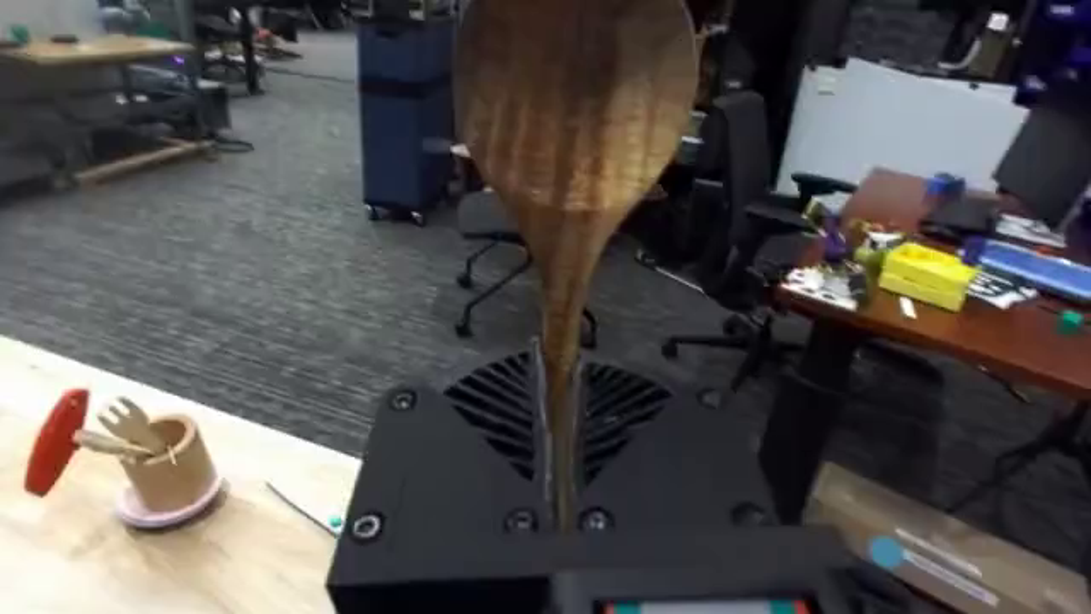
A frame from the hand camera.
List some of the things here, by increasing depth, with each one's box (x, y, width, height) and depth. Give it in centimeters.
wooden fork: [99, 397, 68, 58]; 48.4 cm
brown wooden desk: [0, 336, 360, 278]; 49.0 cm
wooden cup: [121, 414, 95, 99]; 50.8 cm
pink saucer: [116, 476, 111, 53]; 51.6 cm
brown wooden desk: [760, 171, 331, 351]; 126.0 cm
yellow box: [880, 242, 97, 70]; 136.9 cm
cardboard box: [805, 464, 286, 150]; 164.4 cm
black office chair: [661, 92, 195, 299]; 201.0 cm
black office chair: [455, 191, 142, 159]; 247.8 cm
whiteboard: [777, 58, 251, 135]; 301.6 cm
blue rolling cabinet: [358, 17, 99, 208]; 313.2 cm
brown wooden desk: [0, 36, 194, 31]; 328.9 cm
black office chair: [194, 5, 58, 79]; 514.0 cm

